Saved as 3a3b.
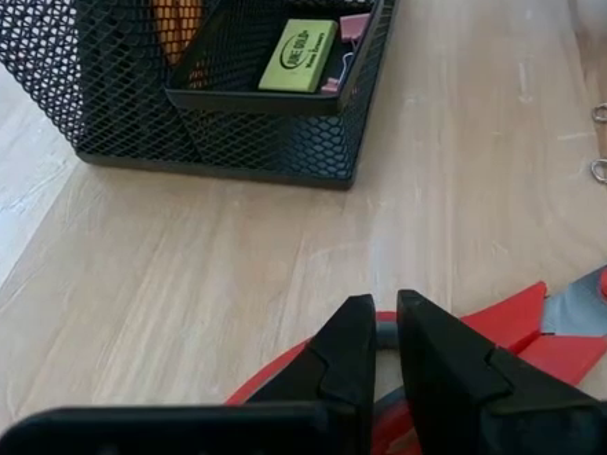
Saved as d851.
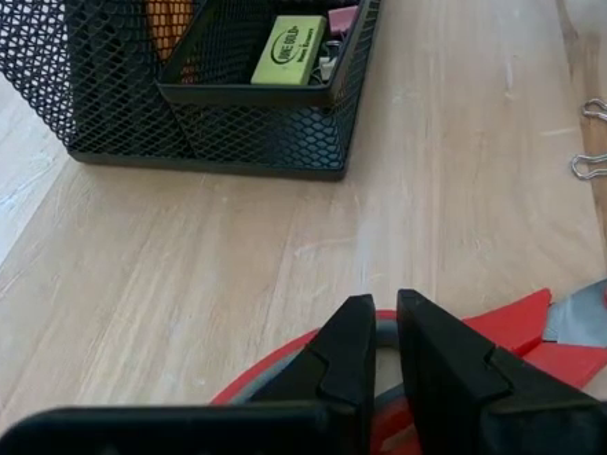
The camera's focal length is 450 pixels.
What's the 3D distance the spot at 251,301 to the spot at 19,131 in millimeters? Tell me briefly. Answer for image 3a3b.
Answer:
Close to 137 mm.
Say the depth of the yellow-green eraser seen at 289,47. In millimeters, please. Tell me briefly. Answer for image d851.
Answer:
Depth: 190 mm.
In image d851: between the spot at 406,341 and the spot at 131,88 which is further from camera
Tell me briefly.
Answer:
The spot at 131,88, by depth.
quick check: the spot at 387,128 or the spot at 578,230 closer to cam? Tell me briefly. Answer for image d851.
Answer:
the spot at 578,230
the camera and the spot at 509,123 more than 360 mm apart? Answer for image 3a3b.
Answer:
No.
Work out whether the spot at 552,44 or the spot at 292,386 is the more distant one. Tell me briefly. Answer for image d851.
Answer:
It's the spot at 552,44.
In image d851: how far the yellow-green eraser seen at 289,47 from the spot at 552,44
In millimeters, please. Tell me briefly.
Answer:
109 mm or so.
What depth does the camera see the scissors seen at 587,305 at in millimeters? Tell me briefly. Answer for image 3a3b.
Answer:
107 mm.
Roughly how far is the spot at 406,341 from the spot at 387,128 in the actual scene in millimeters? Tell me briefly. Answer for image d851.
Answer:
About 94 mm, straight-line.
